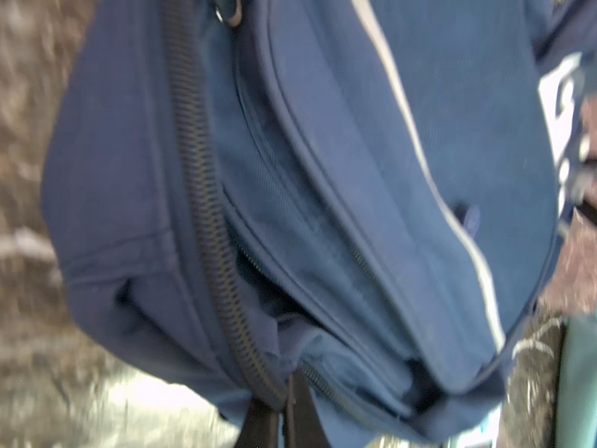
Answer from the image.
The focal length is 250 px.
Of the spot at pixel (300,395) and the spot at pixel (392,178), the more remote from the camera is the spot at pixel (392,178).
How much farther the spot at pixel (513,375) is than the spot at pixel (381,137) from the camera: 0.237 m.
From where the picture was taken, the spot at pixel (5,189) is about 0.092 m away.
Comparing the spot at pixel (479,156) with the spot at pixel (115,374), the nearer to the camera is the spot at pixel (115,374).
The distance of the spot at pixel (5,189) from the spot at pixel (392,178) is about 0.161 m.
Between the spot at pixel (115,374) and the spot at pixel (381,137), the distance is 0.158 m.
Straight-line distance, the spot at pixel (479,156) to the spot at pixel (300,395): 0.165 m.
